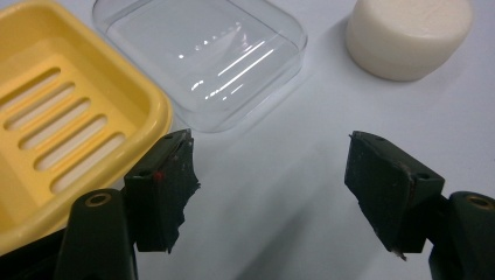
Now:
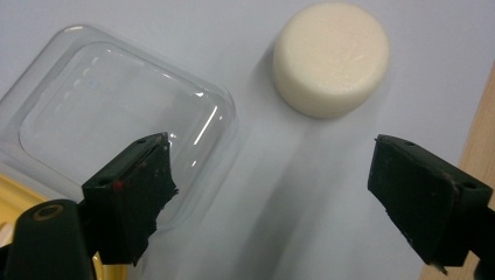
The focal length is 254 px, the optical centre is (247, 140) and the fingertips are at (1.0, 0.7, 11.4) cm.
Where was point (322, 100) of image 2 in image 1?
[398, 42]
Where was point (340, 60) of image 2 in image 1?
[423, 11]
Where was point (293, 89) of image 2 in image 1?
[370, 28]
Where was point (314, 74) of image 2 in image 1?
[396, 16]
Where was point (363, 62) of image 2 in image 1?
[445, 17]
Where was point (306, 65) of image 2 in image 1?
[388, 9]
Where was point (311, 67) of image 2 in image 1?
[393, 10]
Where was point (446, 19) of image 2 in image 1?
out of view
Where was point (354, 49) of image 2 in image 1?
[438, 7]
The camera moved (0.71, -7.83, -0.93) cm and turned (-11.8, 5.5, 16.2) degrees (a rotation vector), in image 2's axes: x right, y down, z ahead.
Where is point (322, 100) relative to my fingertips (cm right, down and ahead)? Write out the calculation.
Same point in image 1: (398, 42)
Lens distortion: small
With the camera's turn undone = (398, 42) rotated by (11.8, -5.5, -16.2) degrees = (341, -57)
Parallax in y = -57 − 100 = -157 px
Pixels from centre = -57 − 140 = -197 px
Depth = (focal length × move down − pixels from centre × move ahead) / parallax = (254 × (-7.83) − (-197) × (-0.93)) / (-157) = (-1988.82 − 183.21) / (-157) = -2172.03 / (-157) = 13.8 cm
Right of the camera = (x − centre x) × depth / focal length = (322 − 247) × 13.8 / 254 = 4.1 cm
Down from the camera = (y − centre y) × depth / focal length = (100 − 140) × 13.8 / 254 = -2.2 cm
Offset = (right, down, depth) − fingertips = (4.1, -2.2, 13.8) − (1.0, 0.7, 11.4) = (3.1, -2.9, 2.4) cm
If I closed now, would that point be between the fingertips? no
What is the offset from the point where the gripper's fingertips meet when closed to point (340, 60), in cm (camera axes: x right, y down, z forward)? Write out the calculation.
Same point in image 1: (423, 11)
Lens distortion: small
With the camera's turn undone = (423, 11) rotated by (11.8, -5.5, -16.2) degrees = (360, -101)
Parallax in y = -101 − 60 = -161 px
Pixels from centre = -101 − 140 = -241 px
Depth = (focal length × move down − pixels from centre × move ahead) / parallax = (254 × (-7.83) − (-241) × (-0.93)) / (-161) = (-1988.82 − 224.13) / (-161) = -2212.95 / (-161) = 13.7 cm
Right of the camera = (x − centre x) × depth / focal length = (340 − 247) × 13.7 / 254 = 5.0 cm
Down from the camera = (y − centre y) × depth / focal length = (60 − 140) × 13.7 / 254 = -4.3 cm
Offset = (right, down, depth) − fingertips = (5.0, -4.3, 13.7) − (1.0, 0.7, 11.4) = (4.0, -5.0, 2.3) cm
If I closed now, would that point be between the fingertips? no
